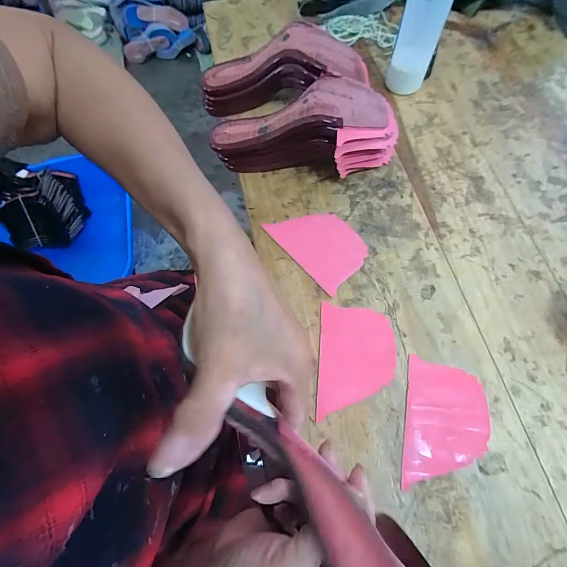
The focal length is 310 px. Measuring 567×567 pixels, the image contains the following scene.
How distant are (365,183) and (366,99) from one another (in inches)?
4.21

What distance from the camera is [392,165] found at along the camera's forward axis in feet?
1.530

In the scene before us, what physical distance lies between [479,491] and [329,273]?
0.919ft

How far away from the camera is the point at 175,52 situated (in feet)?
5.066

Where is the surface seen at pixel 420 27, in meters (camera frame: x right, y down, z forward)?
(0.187, -0.348, 0.428)

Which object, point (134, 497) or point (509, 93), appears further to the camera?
point (509, 93)

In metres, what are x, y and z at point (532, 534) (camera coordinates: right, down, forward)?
(0.245, 0.248, 0.310)

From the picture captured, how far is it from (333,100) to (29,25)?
29.9 centimetres

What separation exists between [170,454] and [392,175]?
0.449m

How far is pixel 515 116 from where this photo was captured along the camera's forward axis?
0.494 metres

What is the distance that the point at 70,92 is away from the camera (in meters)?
0.223

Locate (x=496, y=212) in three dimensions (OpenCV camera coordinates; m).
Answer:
(0.296, -0.099, 0.438)

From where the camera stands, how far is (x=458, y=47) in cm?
55.4

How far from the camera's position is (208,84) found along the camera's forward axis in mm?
471

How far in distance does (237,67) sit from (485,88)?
1.321 feet

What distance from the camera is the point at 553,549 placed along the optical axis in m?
0.306

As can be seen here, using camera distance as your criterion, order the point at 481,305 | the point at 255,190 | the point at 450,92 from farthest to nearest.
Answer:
the point at 450,92 > the point at 255,190 > the point at 481,305

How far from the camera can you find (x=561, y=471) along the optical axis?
328 mm

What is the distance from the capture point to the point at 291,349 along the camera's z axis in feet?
0.615

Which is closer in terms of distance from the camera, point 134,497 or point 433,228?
point 134,497

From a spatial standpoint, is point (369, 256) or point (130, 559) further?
point (369, 256)

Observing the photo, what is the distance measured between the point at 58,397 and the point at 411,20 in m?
0.571

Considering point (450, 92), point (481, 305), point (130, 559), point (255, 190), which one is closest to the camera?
point (130, 559)
